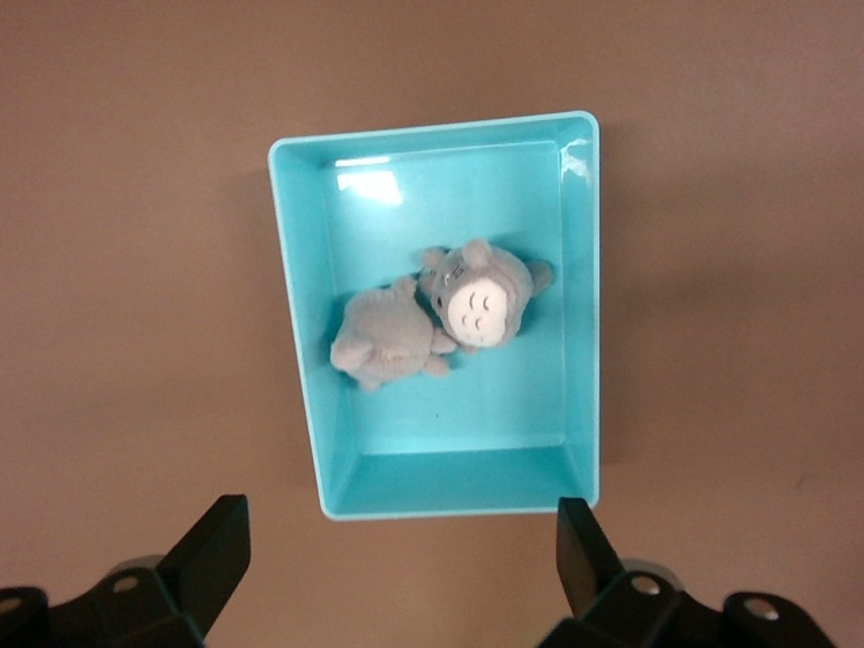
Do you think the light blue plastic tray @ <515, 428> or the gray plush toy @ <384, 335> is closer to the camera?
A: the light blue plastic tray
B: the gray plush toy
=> B
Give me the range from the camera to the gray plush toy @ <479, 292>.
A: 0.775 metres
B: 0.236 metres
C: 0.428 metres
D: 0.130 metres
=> C
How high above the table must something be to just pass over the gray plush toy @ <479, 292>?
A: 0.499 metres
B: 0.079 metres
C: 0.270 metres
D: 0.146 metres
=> B
